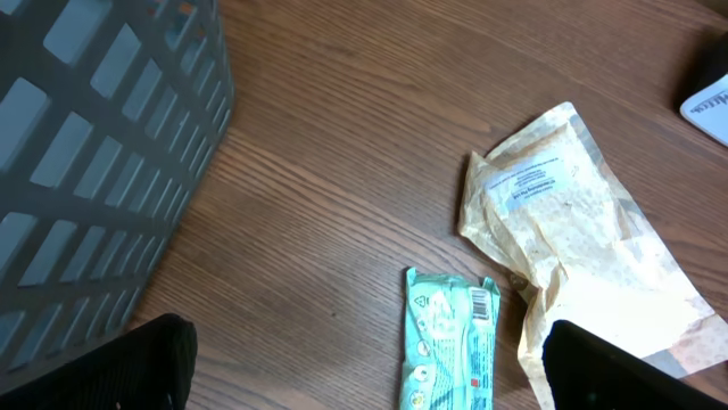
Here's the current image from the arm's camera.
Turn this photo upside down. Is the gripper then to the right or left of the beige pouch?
Right

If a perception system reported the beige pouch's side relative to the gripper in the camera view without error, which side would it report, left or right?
Right

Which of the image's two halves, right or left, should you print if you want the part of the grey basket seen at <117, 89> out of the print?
Right

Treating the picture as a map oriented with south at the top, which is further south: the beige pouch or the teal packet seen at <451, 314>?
The beige pouch

